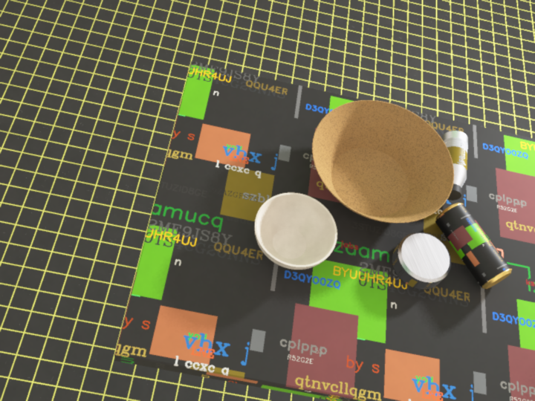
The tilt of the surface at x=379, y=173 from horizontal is 0°.
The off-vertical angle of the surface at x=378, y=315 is 90°.
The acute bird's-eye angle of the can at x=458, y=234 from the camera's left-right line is 61°.
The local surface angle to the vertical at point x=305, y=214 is 39°.
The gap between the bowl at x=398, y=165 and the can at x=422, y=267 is 0.9 in.
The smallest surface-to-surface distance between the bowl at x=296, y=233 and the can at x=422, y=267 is 4.1 in.
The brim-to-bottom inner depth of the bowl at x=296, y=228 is 1.9 in.
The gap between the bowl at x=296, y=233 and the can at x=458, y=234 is 7.2 in.
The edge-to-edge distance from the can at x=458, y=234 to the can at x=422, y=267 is 0.8 in.
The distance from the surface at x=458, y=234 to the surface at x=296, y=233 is 9.9 in.
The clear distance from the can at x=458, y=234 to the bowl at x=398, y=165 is 0.8 in.
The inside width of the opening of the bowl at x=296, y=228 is 4.6 in.
